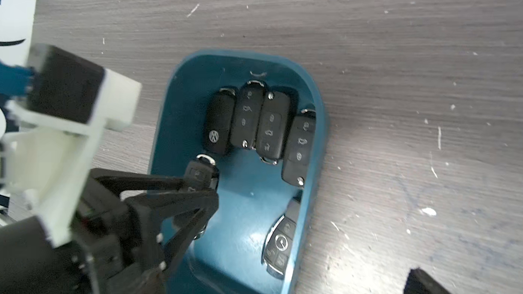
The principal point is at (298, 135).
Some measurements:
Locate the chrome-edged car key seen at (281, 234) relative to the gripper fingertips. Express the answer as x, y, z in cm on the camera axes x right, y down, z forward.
(-1.1, 3.6, 14.5)
